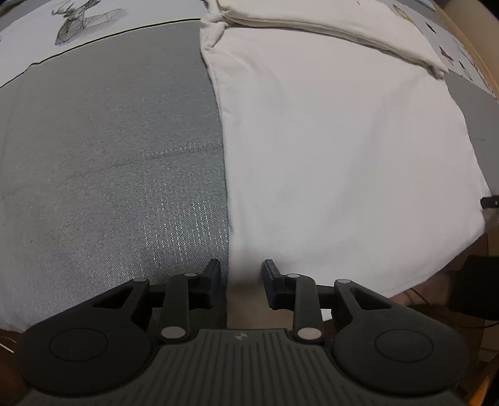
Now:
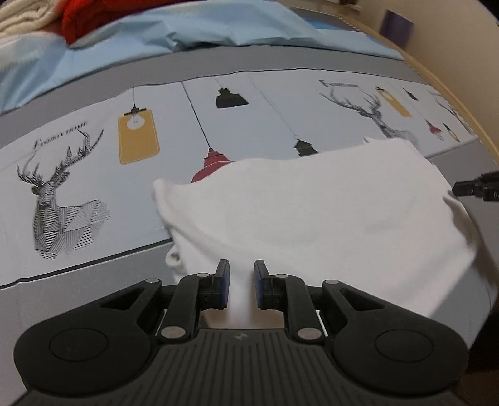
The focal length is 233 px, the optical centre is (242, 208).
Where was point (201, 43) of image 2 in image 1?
out of view
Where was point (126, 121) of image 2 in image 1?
out of view
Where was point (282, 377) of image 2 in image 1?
on the gripper
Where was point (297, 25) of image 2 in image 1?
out of view
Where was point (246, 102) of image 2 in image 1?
out of view
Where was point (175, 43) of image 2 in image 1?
out of view
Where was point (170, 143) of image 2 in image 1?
out of view
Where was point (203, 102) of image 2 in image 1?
out of view
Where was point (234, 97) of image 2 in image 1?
out of view
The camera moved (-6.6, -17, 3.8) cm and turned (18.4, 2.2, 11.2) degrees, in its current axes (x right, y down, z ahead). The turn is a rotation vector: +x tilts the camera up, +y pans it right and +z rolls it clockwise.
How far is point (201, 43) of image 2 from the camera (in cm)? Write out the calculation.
Match in image 1: out of view, so can't triangulate
Depth by eye ≈ 49.2 cm
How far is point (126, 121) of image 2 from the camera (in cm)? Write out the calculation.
Match in image 1: out of view, so can't triangulate
Depth by eye ≈ 32.4 cm
